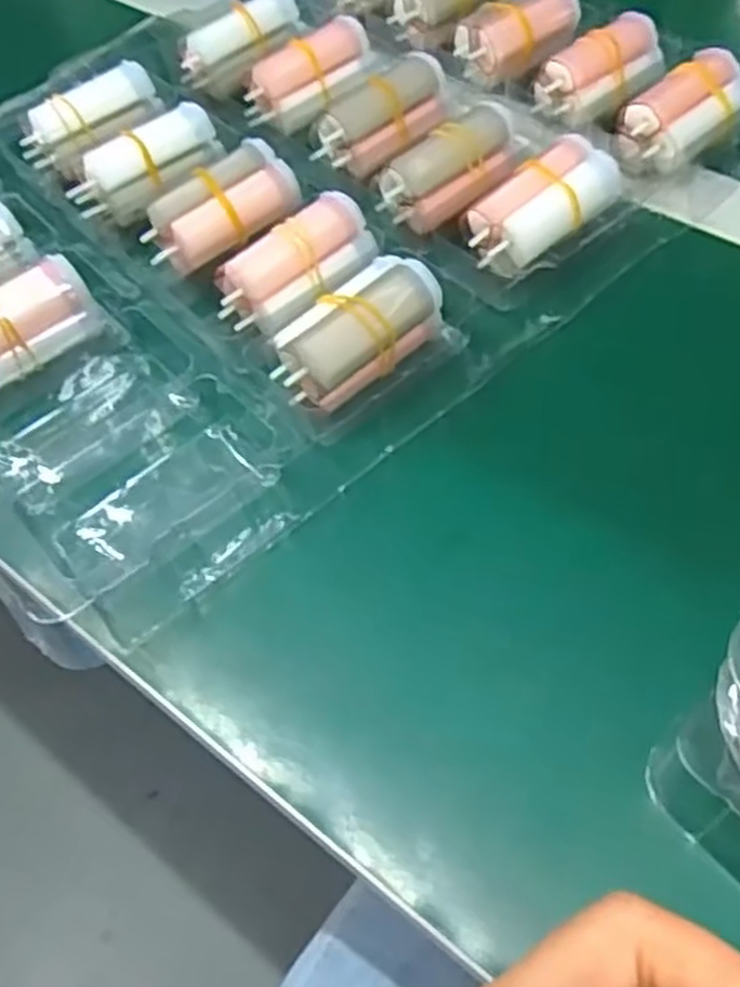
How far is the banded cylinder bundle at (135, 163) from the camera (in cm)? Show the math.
Endpoints: (73, 203), (214, 127)
Actual size ≈ 7.4 cm
Size in the image = √((214 − 73)² + (203 − 127)²) = 160 px
Focal length ≈ 860 px
Depth = focal length × actual size ÷ size in the image = 860 × 7.4 ÷ 160 = 39.8 cm
